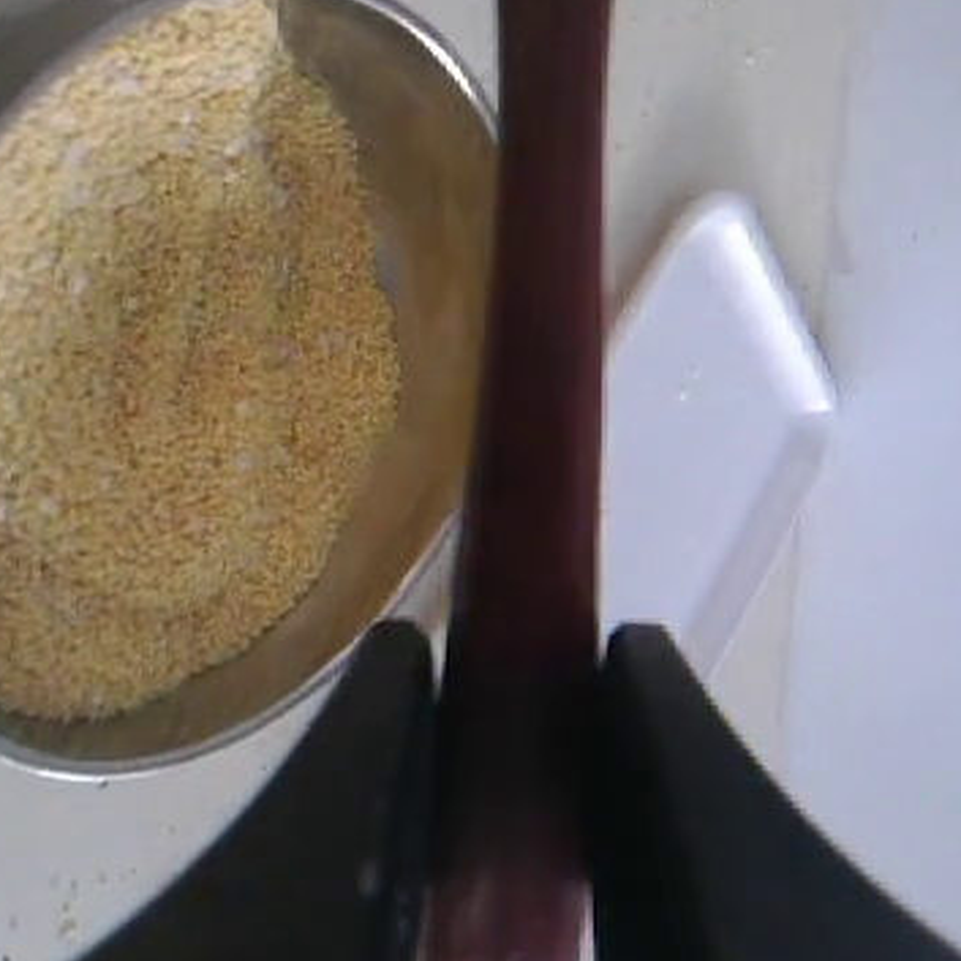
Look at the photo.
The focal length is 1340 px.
In gripper-forward terms, how far away is the tray @ column 714, row 409 from the tips? (in cm) Reply in plain English. -> 36.0 cm in the pointing direction.
Where does the tray @ column 714, row 409 sit laterally compared with the fingertips? (in cm) Reply in plain English. -> Just about 7.6 cm to the right.
Give me the in-plane correction for aiming the gripper at the wooden spoon @ column 543, row 287. (in cm) Reply in plain English. -> Translate 0.2 cm to the right and 4.1 cm up.
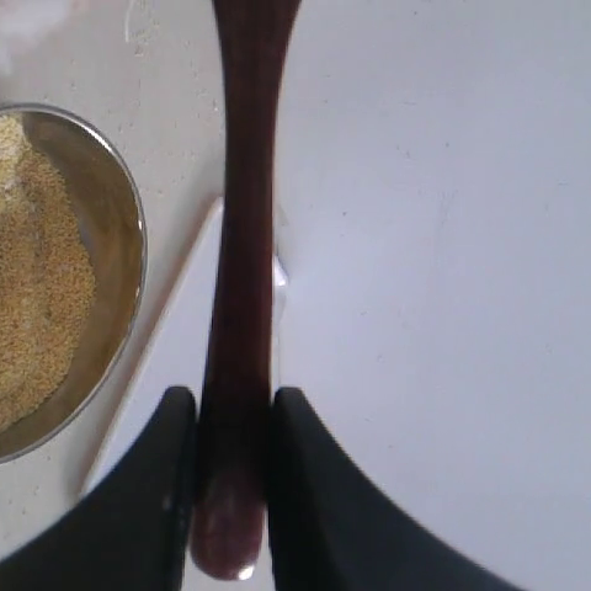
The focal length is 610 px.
In gripper-forward terms, how far away is the steel bowl @ column 121, row 233 from the tips? (in cm) Reply in plain English. -> 16.9 cm in the pointing direction.
Where does the white tray @ column 436, row 246 sit laterally compared with the fingertips? (in cm) Reply in plain English. -> Just about 16.7 cm to the right.
Give me the in-plane correction for aiming the gripper at the dark reddish-brown wooden spoon @ column 245, row 233. (in cm) Reply in plain English. -> Translate 0.2 cm to the right and 4.1 cm up.
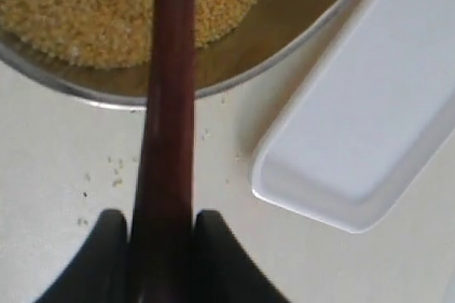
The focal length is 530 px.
In gripper-forward terms, how far away is the tray @ column 403, row 110 from the tips? (in cm) Reply in plain English. -> 22.4 cm in the pointing direction.
Where does the tray @ column 403, row 110 sit laterally compared with the fingertips? (in cm) Reply in plain English. -> Just about 16.1 cm to the right.
Give me the in-plane correction for aiming the gripper at the wooden spoon @ column 168, row 87. (in cm) Reply in plain English. -> Translate 0.2 cm to the right and 3.9 cm up.
